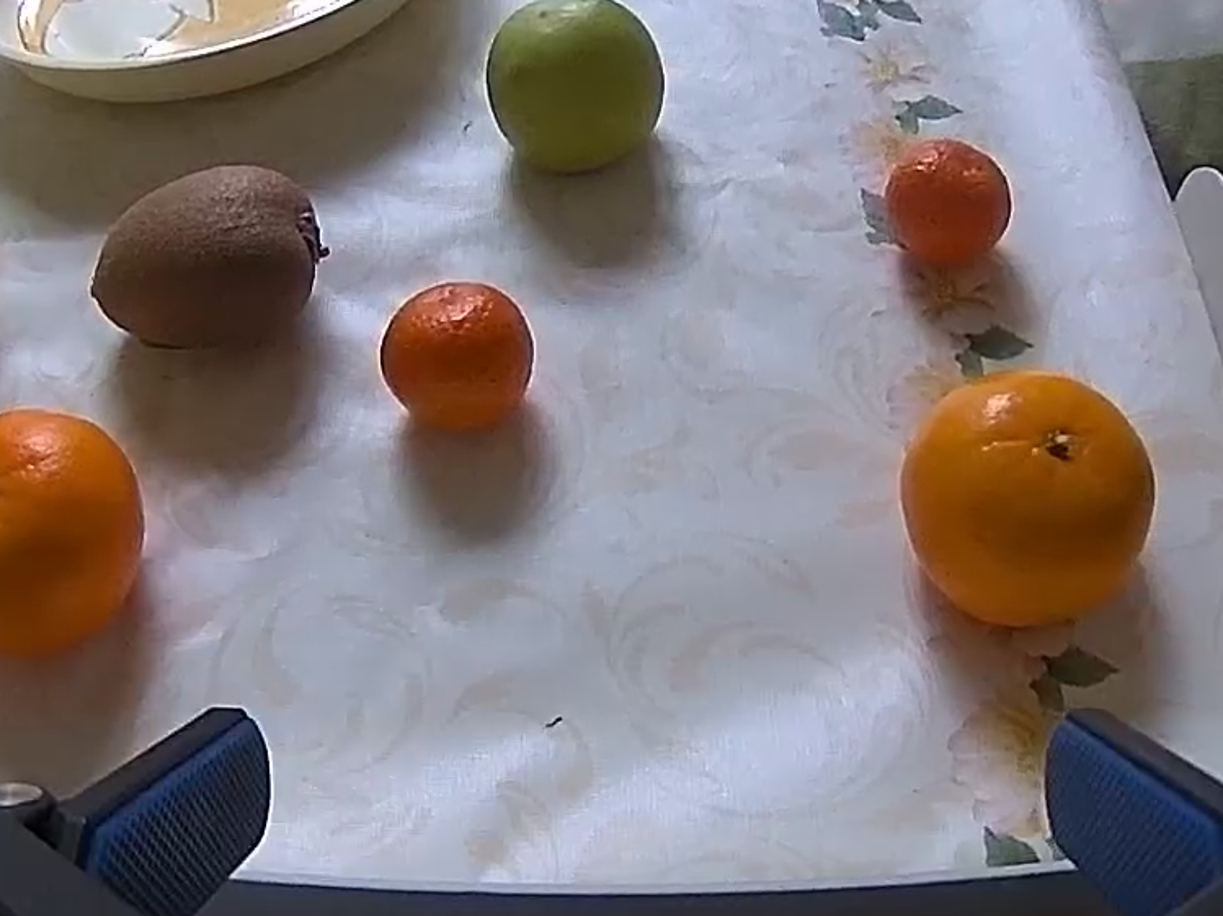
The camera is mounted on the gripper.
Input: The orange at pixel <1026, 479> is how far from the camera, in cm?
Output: 24.5 cm
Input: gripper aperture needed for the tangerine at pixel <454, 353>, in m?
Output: 0.036 m
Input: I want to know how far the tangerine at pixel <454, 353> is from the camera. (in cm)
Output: 28.4 cm
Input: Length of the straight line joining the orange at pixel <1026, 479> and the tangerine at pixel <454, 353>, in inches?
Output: 5.2 in
